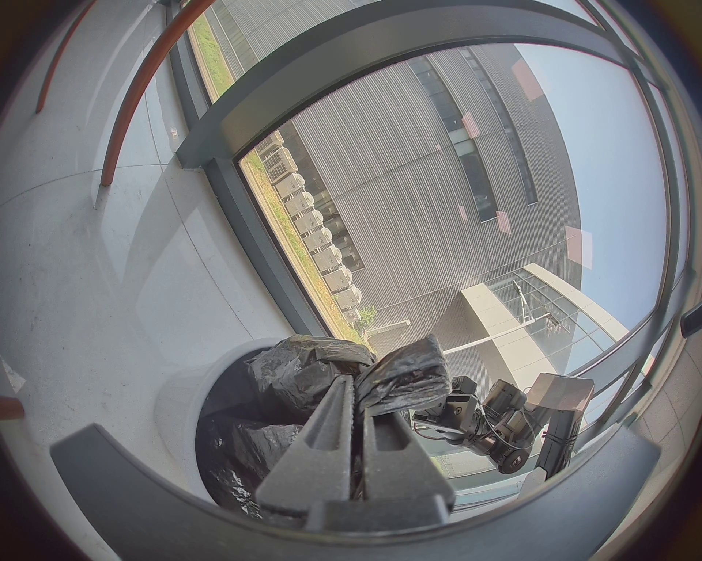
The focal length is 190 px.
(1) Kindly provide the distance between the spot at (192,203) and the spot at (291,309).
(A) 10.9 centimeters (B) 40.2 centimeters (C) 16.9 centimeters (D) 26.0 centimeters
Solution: (B)
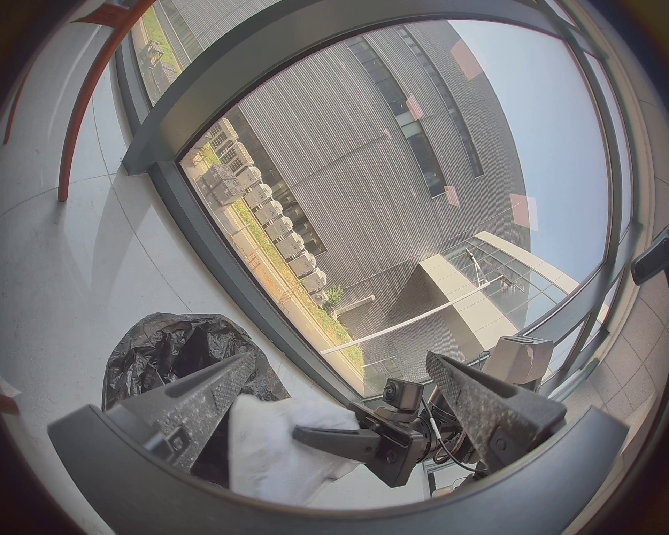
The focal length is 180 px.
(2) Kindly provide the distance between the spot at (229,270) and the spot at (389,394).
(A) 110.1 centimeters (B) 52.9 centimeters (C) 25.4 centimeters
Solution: (B)
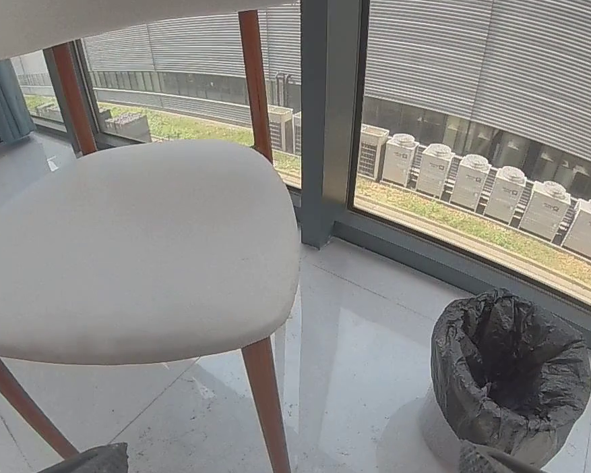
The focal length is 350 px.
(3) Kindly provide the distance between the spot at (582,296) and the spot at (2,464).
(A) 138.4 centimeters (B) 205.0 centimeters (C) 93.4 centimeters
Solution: (A)
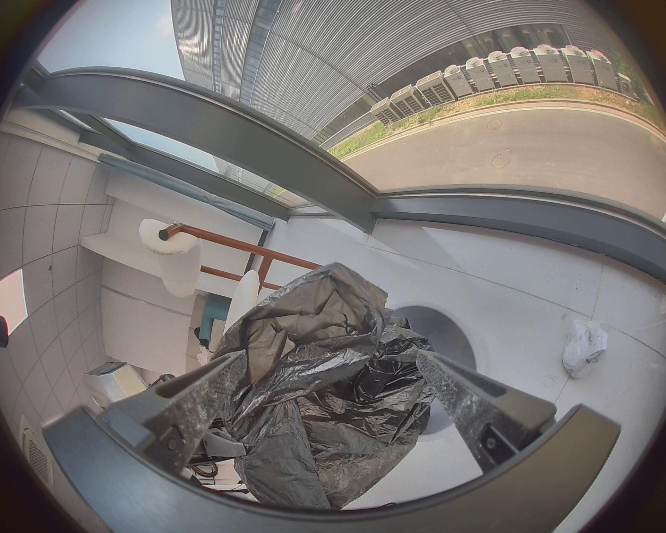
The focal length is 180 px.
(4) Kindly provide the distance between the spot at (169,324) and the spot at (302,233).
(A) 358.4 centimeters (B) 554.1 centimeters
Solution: (A)
